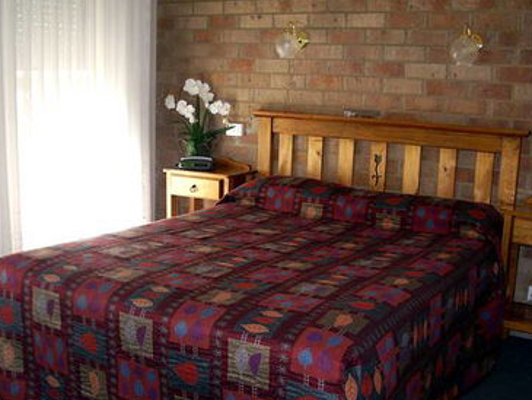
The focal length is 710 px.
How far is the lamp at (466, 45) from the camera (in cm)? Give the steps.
Edge pixels: (479, 35), (455, 64)
True size: about 18.9 cm
Size in the image = sqrt((479 - 455)^2 + (64 - 35)^2) = 38 px
Depth = focal length * true size / size in the image = 710 * 18.9 / 38 = 353.1 cm
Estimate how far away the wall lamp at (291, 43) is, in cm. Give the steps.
Edge pixels: (302, 30), (279, 57)
True size: about 20.5 cm
Size in the image = sqrt((302 - 279)^2 + (57 - 30)^2) = 35 px
Depth = focal length * true size / size in the image = 710 * 20.5 / 35 = 415.9 cm
